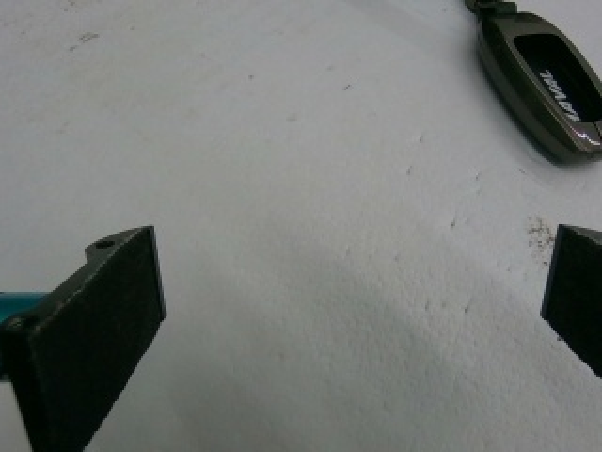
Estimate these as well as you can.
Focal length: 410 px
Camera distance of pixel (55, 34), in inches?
about 7.8 inches
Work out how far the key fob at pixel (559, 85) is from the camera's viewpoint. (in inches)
about 7.2 inches
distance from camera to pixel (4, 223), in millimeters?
about 145 millimeters
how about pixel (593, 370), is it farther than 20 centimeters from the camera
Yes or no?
no
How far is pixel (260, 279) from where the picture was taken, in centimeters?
about 13.9 centimeters
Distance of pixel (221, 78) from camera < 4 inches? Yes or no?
no
